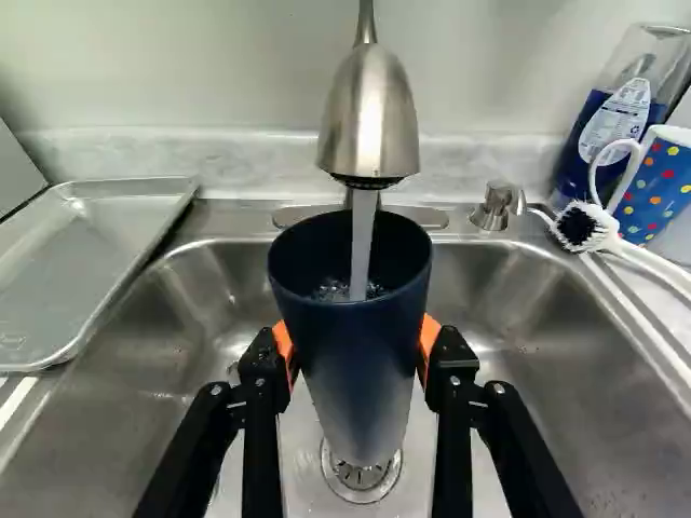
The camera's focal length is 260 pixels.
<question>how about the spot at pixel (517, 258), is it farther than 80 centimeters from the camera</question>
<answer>no</answer>
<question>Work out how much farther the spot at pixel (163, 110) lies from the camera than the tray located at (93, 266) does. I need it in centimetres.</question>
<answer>~7.5 centimeters</answer>
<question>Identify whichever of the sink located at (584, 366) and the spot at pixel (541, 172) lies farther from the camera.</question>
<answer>the spot at pixel (541, 172)</answer>
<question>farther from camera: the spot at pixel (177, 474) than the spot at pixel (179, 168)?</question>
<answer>no</answer>
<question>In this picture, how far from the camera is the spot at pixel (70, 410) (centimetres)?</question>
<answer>~21.3 centimeters</answer>
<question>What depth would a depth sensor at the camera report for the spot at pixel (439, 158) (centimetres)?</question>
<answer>~41.0 centimeters</answer>
